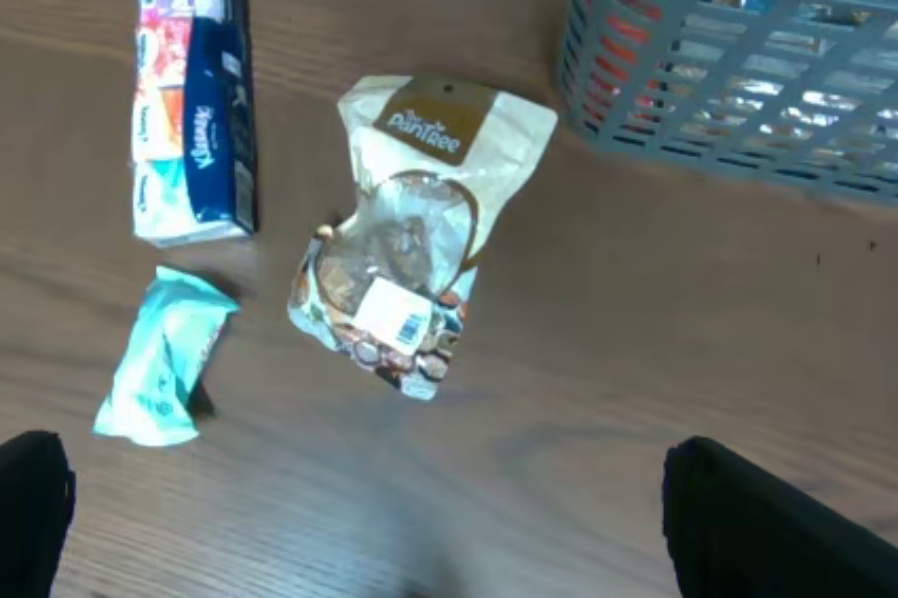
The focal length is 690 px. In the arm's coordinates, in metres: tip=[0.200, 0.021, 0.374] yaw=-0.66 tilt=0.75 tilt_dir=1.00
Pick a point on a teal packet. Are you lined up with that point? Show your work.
Teal packet: pixel (186, 309)
Where the gripper would land if it went straight down: (407, 441)
Error right in the picture: about -0.146 m
Error up in the picture: about 0.083 m
Picture right, in the arm's axes = (cos(yaw), sin(yaw)) = (cos(-0.66), sin(-0.66)) = (0.790, -0.613)
Picture up, in the arm's axes = (-sin(yaw), cos(yaw)) = (0.613, 0.790)
Move = error right * picture right + error up * picture up = -0.146 * (0.790, -0.613) + 0.083 * (0.613, 0.790) = (-0.064, 0.155) m
Goal = tip + move = (0.200, 0.021) + (-0.064, 0.155) = (0.136, 0.176) m
Length of the move = sqrt((-0.064)^2 + 0.155^2) = 0.168 m
Lined up (within 0.02 m)? 0.168 >= 0.02, so no
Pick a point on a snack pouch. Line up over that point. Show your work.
Snack pouch: pixel (451, 136)
Where the gripper would land if it went straight down: (407, 441)
Error right in the picture: about 0.032 m
Error up in the picture: about 0.200 m
Picture right, in the arm's axes = (cos(yaw), sin(yaw)) = (cos(-0.66), sin(-0.66)) = (0.790, -0.613)
Picture up, in the arm's axes = (-sin(yaw), cos(yaw)) = (0.613, 0.790)
Move = error right * picture right + error up * picture up = 0.032 * (0.790, -0.613) + 0.200 * (0.613, 0.790) = (0.148, 0.138) m
Goal = tip + move = (0.200, 0.021) + (0.148, 0.138) = (0.348, 0.159) m
Length of the move = sqrt(0.148^2 + 0.138^2) = 0.202 m
Lined up to begin with (within 0.02 m)? 0.202 >= 0.02, so no
